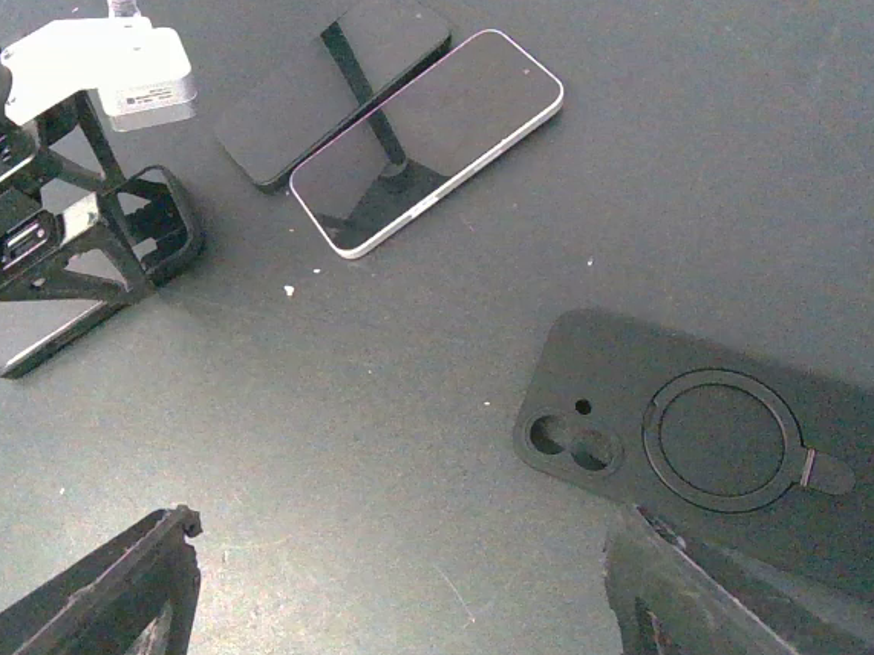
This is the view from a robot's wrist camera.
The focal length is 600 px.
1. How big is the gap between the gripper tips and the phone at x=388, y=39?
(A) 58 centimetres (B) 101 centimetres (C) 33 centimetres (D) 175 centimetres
C
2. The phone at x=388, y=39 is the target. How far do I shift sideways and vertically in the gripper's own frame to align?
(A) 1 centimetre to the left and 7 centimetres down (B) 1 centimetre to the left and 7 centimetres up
B
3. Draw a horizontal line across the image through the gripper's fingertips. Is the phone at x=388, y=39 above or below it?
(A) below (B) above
B
